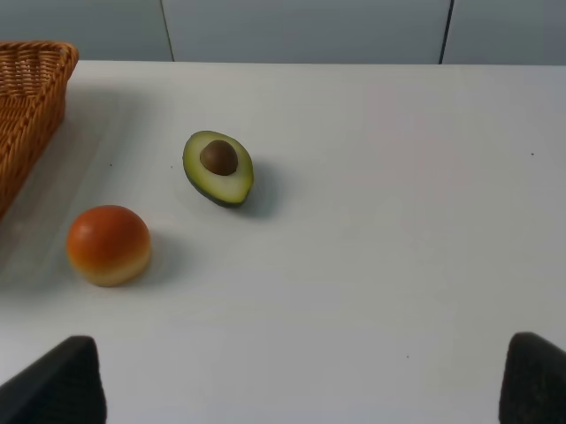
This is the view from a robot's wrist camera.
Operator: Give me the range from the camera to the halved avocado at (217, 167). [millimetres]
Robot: 444 millimetres
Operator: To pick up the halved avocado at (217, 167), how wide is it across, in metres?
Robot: 0.066 metres
